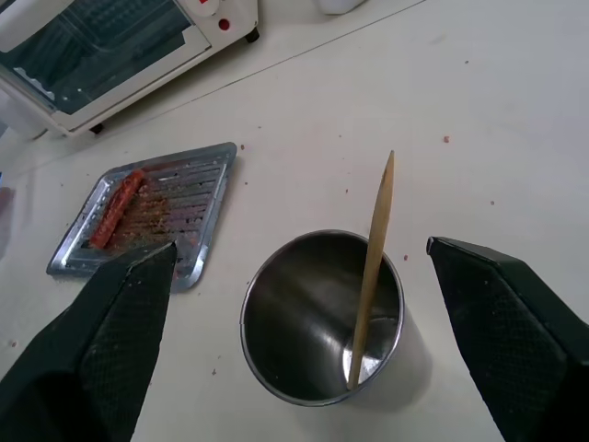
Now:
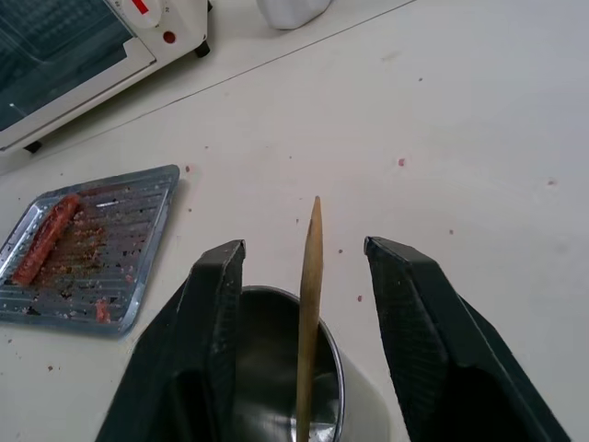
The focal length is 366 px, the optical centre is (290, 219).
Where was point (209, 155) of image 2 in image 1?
[262, 133]
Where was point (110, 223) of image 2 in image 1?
[173, 195]
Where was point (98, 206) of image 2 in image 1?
[160, 180]
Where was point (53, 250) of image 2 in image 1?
[122, 219]
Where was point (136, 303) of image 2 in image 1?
[201, 262]
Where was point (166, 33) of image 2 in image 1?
[221, 20]
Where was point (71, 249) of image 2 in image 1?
[138, 217]
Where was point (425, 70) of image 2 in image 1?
[472, 52]
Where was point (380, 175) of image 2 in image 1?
[425, 150]
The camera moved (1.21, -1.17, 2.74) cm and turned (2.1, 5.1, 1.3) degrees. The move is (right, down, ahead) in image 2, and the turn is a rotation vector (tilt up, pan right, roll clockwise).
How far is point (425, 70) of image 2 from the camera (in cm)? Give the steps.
Match in image 1: (472, 52)
Lens distortion: small
With the camera's turn undone = (472, 52) rotated by (-2.1, -5.1, -1.3) degrees = (427, 70)
Disparity in x = 427 - 425 = 2 px, too small to triangulate
Estimated depth ≈ 25.1 cm
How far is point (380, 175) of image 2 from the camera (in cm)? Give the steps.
Match in image 1: (425, 150)
Lens distortion: small
With the camera's turn undone = (425, 150) rotated by (-2.1, -5.1, -1.3) degrees = (387, 163)
Disparity in y = 163 - 175 = -12 px
Pixels from centre = 163 - 219 = -56 px
Depth = (focal length · move down - pixels from centre · move ahead) / disparity = (366 · (-1.17) - (-56) · 2.74) / (-12) = (-428.22 - (-153.44)) / (-12) = -274.78 / (-12) = 22.9 cm
